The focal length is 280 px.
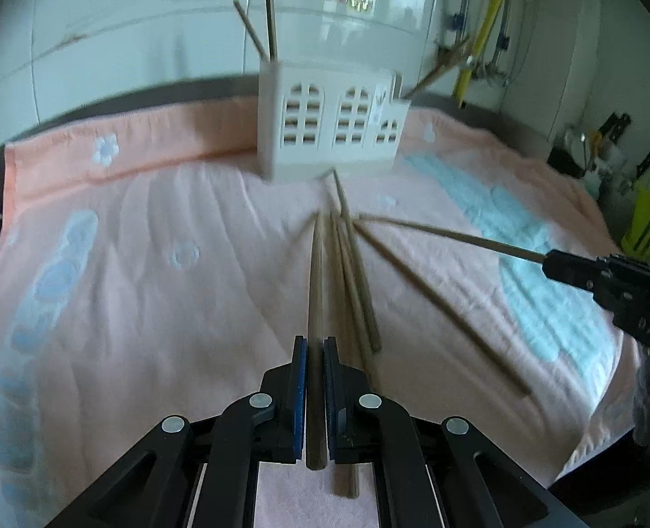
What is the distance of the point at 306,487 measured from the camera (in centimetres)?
10.9

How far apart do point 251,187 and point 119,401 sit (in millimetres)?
251

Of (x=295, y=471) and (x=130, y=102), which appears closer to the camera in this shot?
(x=295, y=471)

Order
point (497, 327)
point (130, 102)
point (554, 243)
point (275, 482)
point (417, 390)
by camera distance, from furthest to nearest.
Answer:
point (554, 243), point (130, 102), point (497, 327), point (417, 390), point (275, 482)

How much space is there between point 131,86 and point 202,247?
0.957 ft

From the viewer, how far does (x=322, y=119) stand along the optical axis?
28.5 centimetres

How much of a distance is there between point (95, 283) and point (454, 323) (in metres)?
0.290

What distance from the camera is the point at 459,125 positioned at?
50.5 centimetres

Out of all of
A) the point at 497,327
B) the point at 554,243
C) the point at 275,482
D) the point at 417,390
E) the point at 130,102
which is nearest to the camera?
the point at 275,482

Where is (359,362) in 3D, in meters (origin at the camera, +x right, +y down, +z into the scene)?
(0.022, 0.061, 0.168)

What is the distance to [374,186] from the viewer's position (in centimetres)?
34.4

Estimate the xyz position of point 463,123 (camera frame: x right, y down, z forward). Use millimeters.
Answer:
(316, -321, 530)

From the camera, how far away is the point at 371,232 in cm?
26.8

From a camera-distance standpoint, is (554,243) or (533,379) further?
(554,243)

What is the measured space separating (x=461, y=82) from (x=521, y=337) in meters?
0.555

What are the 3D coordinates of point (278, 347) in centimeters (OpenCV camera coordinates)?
(-2.8, 5.1, 16.8)

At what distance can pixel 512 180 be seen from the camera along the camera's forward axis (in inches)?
18.24

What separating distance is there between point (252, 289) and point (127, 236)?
14.4 centimetres

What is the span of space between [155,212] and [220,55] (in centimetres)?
25.0

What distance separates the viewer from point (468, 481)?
0.133 feet

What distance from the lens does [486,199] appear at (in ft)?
1.264

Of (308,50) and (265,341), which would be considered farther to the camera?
(308,50)

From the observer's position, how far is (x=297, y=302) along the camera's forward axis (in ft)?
0.641
